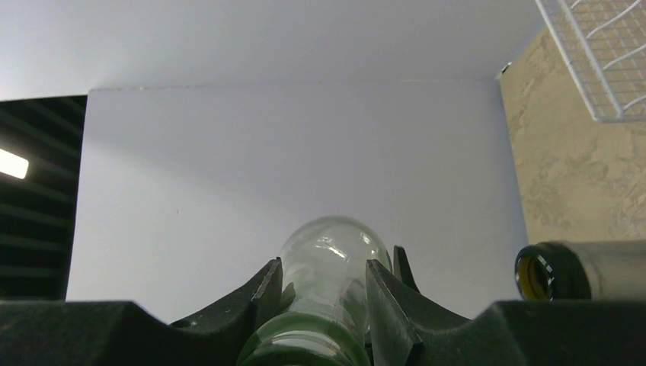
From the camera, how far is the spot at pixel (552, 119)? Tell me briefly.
Around 21.2in.
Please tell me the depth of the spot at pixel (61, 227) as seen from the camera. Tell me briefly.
The camera is 78.2in from the spot at pixel (61, 227).
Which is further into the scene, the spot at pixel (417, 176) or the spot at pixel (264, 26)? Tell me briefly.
I'd go with the spot at pixel (417, 176).
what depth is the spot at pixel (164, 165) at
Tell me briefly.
Its depth is about 27.8in.
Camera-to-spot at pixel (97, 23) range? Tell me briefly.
The spot at pixel (97, 23) sits about 21.4in away.
